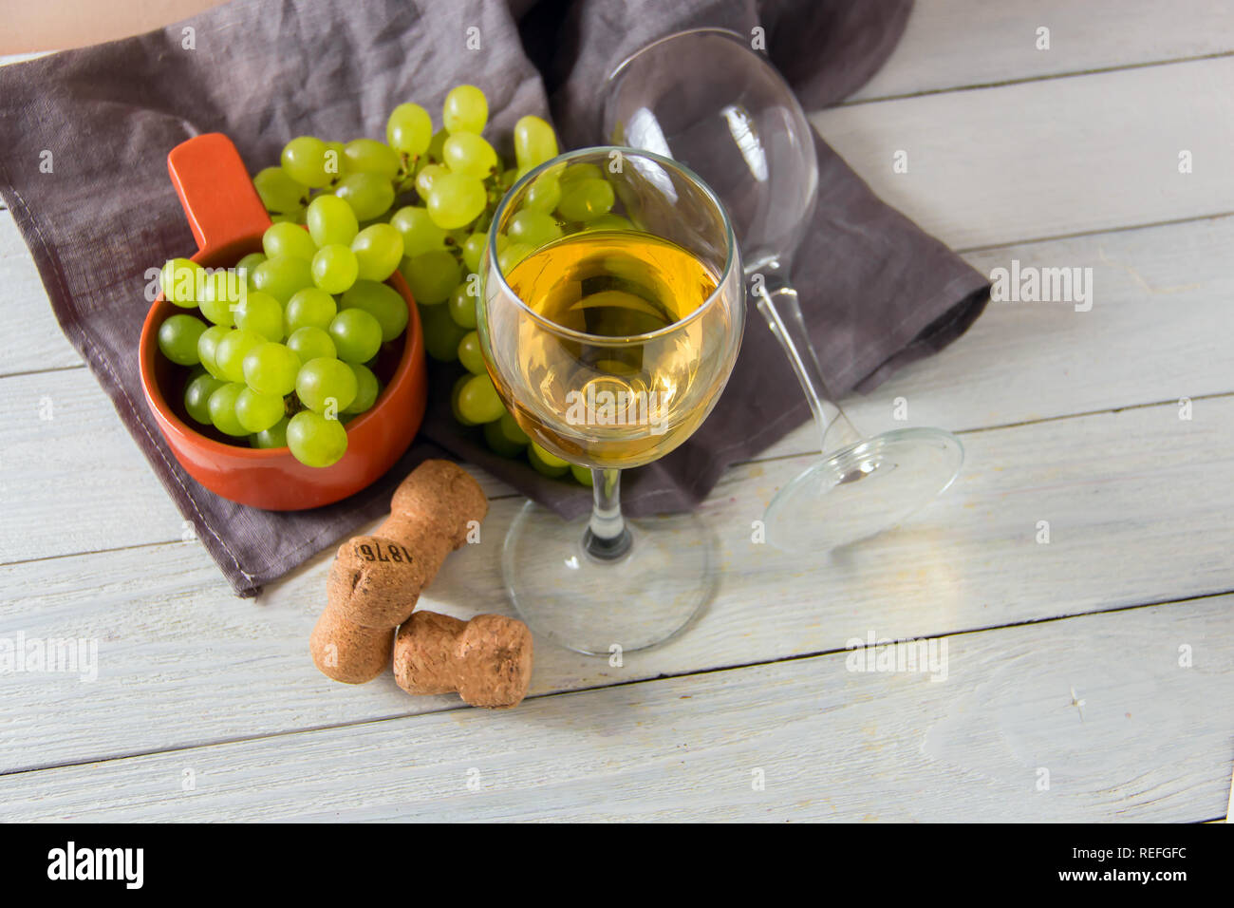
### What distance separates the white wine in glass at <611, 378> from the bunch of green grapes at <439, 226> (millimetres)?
152

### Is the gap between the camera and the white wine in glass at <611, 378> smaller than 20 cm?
No.

